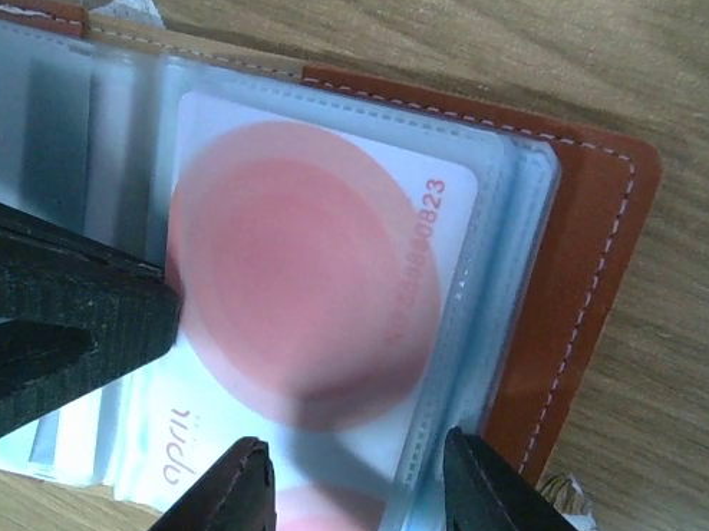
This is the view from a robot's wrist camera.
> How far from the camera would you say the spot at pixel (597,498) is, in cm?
9.9 cm
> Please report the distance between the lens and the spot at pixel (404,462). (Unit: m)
0.094 m
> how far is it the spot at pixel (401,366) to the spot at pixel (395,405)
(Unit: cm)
0.7 cm
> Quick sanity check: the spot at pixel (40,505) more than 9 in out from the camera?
nope
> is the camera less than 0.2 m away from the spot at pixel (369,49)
yep
